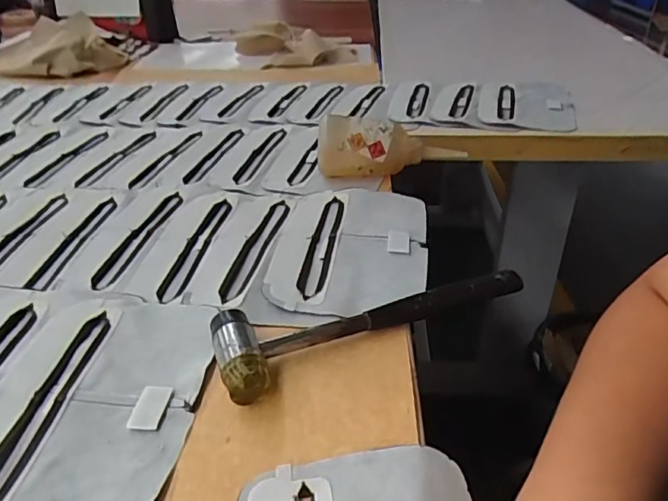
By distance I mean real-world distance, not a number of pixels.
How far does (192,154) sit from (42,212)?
18.0cm

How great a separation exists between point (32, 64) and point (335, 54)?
0.503 meters

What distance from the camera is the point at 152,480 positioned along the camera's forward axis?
0.969 ft

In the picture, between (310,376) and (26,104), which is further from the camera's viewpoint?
(26,104)

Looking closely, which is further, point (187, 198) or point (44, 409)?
point (187, 198)

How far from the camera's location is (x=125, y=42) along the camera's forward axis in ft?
3.436

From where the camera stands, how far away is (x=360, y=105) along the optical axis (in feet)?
2.524

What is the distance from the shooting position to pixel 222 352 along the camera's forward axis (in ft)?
1.146

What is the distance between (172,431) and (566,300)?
3.085 feet

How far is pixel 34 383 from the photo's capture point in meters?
0.353

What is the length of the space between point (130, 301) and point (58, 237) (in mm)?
135

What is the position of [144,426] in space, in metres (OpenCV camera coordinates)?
(-0.114, 0.106, 0.326)

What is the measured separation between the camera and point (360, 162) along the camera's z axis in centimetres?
56.3

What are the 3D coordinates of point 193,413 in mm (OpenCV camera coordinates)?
(-87, 102, 337)

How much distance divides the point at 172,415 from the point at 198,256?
0.170 metres

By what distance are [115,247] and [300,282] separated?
7.18 inches

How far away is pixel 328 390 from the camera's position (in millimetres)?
345

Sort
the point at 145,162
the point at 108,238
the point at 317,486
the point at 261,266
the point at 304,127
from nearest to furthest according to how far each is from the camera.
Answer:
the point at 317,486 < the point at 261,266 < the point at 108,238 < the point at 145,162 < the point at 304,127

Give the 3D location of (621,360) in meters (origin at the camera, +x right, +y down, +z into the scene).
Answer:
(0.162, 0.062, 0.297)

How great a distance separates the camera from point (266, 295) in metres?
0.416

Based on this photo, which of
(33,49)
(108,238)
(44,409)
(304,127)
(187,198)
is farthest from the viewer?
(33,49)

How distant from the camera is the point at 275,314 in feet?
1.326
